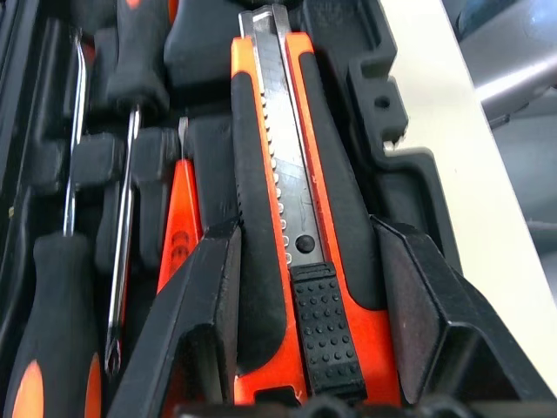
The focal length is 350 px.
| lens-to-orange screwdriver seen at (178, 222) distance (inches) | 4.4 |
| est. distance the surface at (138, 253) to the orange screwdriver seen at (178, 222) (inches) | 0.8 |
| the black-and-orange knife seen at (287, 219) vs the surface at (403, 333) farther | black-and-orange knife seen at (287, 219) |
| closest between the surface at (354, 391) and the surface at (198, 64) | surface at (354, 391) |
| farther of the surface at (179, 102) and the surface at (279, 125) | surface at (179, 102) |
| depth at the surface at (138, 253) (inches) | 4.6 |
